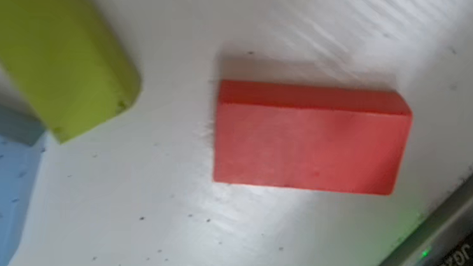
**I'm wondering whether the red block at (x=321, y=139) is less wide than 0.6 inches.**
no

